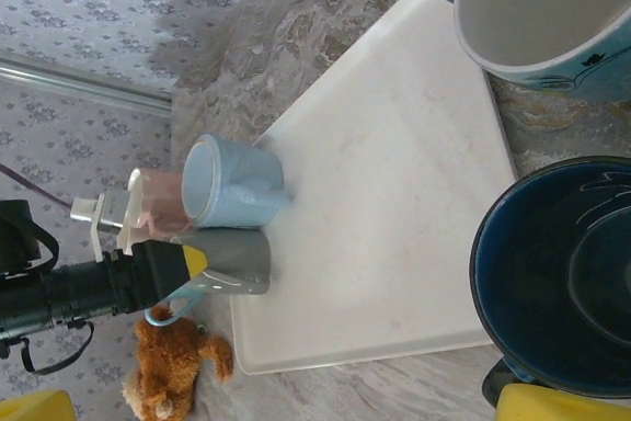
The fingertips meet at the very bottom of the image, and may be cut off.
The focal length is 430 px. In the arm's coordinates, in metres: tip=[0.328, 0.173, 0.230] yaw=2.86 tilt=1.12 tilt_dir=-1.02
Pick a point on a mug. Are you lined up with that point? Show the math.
Mug: at (232, 180)
Where the gripper would land if it went straight down: (587, 369)
Error right in the image ≈ -0.291 m
Error up in the image ≈ 0.172 m
Image right, in the arm's axes = (cos(yaw), sin(yaw)) = (cos(2.86), sin(2.86)) = (-0.961, 0.278)
Image up, in the arm's axes = (-sin(yaw), cos(yaw)) = (-0.278, -0.961)
Move = error right × image right + error up × image up = -0.291 × (-0.961, 0.278) + 0.172 × (-0.278, -0.961) = (0.232, -0.246) m
Target = tip + move = (0.328, 0.173) + (0.232, -0.246) = (0.560, -0.073) m
Length of the move = √(0.232² + (-0.246)²) = 0.338 m
Lined up (within 0.02 m)? 0.338 ≥ 0.02, so no
